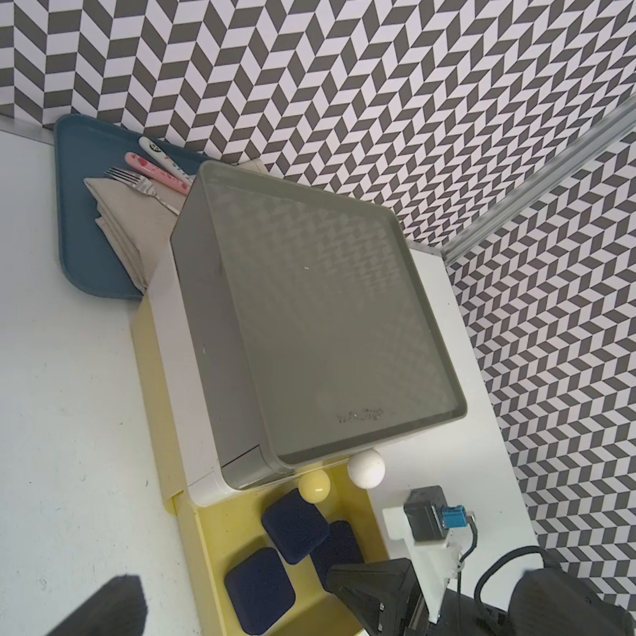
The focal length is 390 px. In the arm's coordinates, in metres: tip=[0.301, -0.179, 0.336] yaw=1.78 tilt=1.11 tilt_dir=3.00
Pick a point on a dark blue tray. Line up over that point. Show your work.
Dark blue tray: at (90, 226)
Going straight down, the gripper lands at: (88, 599)
Offset right in the image ≈ -0.086 m
Offset up in the image ≈ 0.324 m
Image right, in the arm's axes = (cos(yaw), sin(yaw)) = (cos(1.78), sin(1.78)) = (-0.208, 0.978)
Image up, in the arm's axes = (-sin(yaw), cos(yaw)) = (-0.978, -0.208)
Move = offset right × image right + offset up × image up = -0.086 × (-0.208, 0.978) + 0.324 × (-0.978, -0.208) = (-0.299, -0.151) m
Goal = tip + move = (0.301, -0.179) + (-0.299, -0.151) = (0.002, -0.330) m
Length of the move = √((-0.299)² + (-0.151)²) = 0.335 m
Already lined up (within 0.02 m)? 0.335 ≥ 0.02, so no
